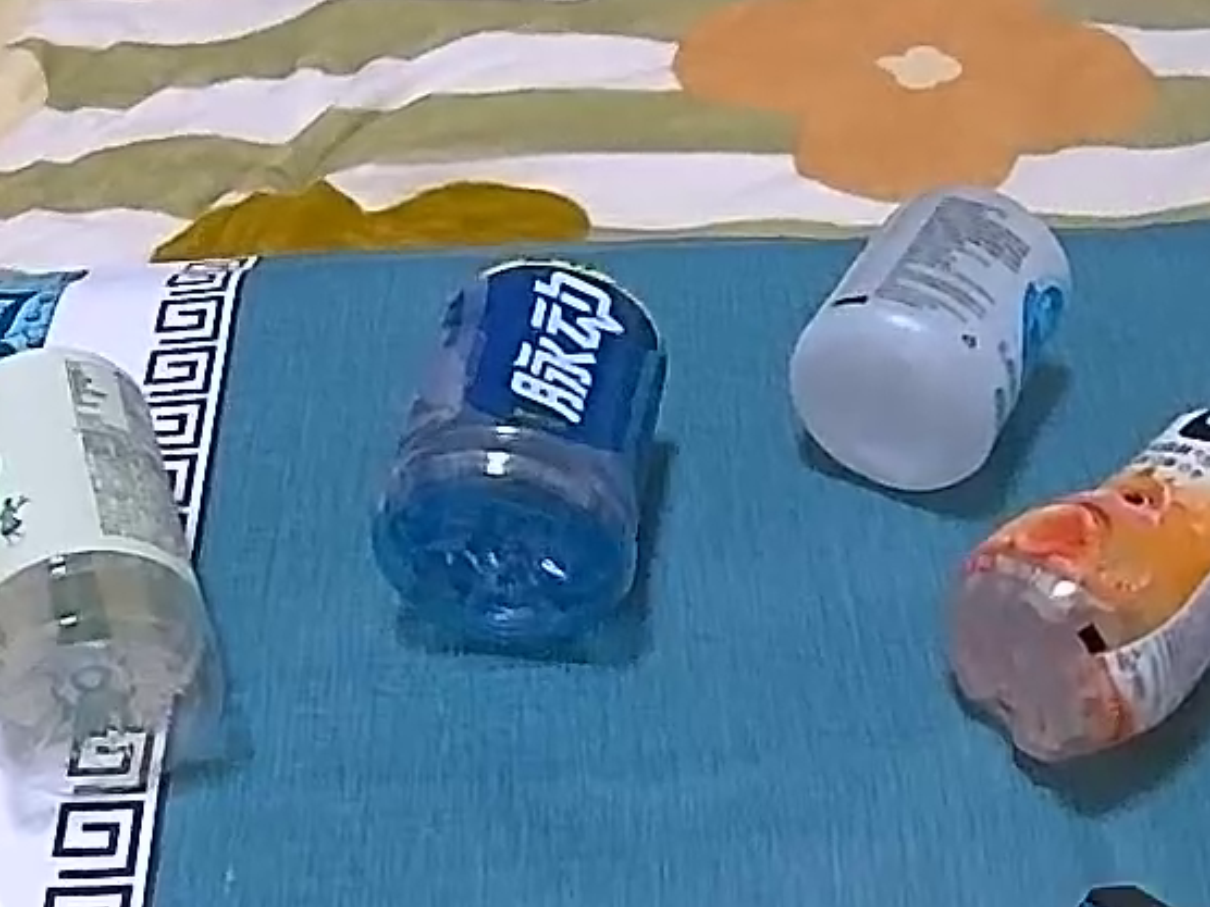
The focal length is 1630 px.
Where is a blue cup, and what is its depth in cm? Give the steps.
Location: (523, 423)
Edges: (498, 653), (541, 262)
Size in pixels = √((541 − 498)² + (653 − 262)²) = 393 px
Actual size ≈ 10.3 cm
Depth = focal length × actual size / size in pixels = 1630 × 10.3 / 393 = 42.7 cm
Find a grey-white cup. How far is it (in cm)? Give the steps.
Location: (932, 357)
Edges: (834, 287), (1024, 384)
Size in pixels = √((1024 − 834)² + (384 − 287)²) = 213 px
Actual size ≈ 5.7 cm
Depth = focal length × actual size / size in pixels = 1630 × 5.7 / 213 = 43.6 cm
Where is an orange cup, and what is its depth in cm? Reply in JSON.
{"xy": [1139, 575], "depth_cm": 35.0}
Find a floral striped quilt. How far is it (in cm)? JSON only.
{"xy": [355, 9], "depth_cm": 102.2}
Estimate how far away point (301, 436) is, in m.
0.483
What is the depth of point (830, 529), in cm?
44.4
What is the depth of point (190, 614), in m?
0.391
